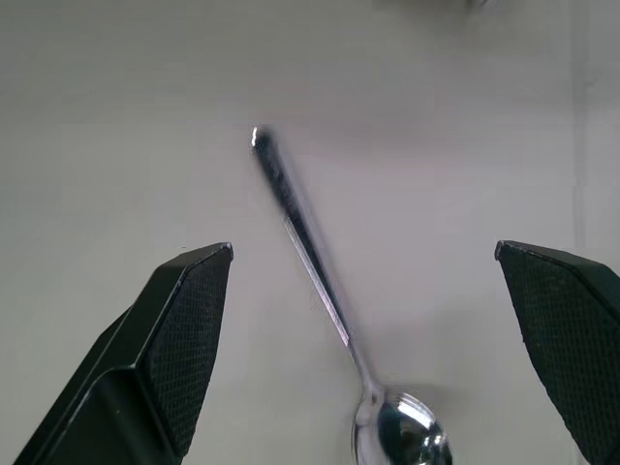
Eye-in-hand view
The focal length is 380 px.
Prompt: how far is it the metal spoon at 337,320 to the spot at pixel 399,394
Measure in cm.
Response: Approx. 4.5 cm.

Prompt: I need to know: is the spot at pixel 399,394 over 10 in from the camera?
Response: No.

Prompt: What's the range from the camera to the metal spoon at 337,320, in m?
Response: Approx. 0.165 m.

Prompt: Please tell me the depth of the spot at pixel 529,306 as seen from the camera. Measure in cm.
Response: Approx. 8.7 cm.

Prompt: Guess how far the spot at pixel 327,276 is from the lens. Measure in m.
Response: Approx. 0.166 m.

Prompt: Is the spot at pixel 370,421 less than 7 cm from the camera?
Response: No.

